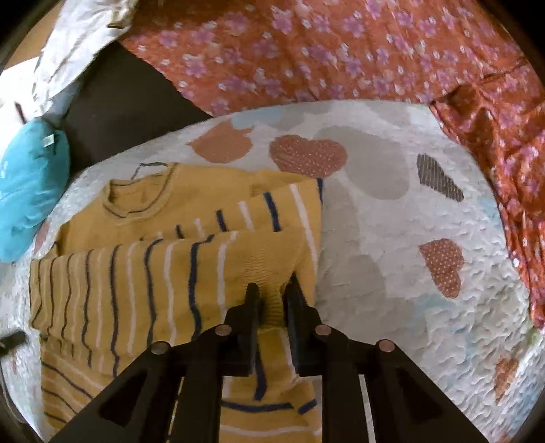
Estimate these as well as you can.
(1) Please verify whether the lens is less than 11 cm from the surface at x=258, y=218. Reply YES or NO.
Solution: NO.
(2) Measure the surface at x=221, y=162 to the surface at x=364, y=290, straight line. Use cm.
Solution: approx 20.9 cm
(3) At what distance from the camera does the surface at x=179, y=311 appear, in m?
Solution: 0.139 m from the camera.
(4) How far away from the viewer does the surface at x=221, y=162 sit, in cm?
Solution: 24.2 cm from the camera.
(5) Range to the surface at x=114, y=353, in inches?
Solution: The camera is 5.2 in from the surface at x=114, y=353.
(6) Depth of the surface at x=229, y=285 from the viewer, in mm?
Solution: The camera is 134 mm from the surface at x=229, y=285.
